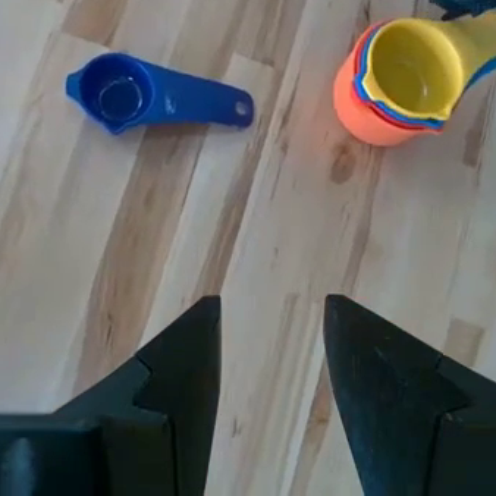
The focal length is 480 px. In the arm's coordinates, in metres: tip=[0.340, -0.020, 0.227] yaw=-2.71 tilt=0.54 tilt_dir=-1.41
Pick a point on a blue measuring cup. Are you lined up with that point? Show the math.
Blue measuring cup: at (147, 99)
Spot straight below the gripper: (197, 319)
Error right in the image ≈ -0.039 m
Error up in the image ≈ 0.156 m
Image right, in the arm's axes = (cos(yaw), sin(yaw)) = (cos(-2.71), sin(-2.71)) = (-0.908, -0.418)
Image up, in the arm's axes = (-sin(yaw), cos(yaw)) = (0.418, -0.908)
Move = error right × image right + error up × image up = -0.039 × (-0.908, -0.418) + 0.156 × (0.418, -0.908) = (0.101, -0.125) m
Goal = tip + move = (0.340, -0.020) + (0.101, -0.125) = (0.441, -0.145) m
Length of the move = √(0.101² + (-0.125)²) = 0.161 m
Lined up (within 0.02 m)? 0.161 ≥ 0.02, so no
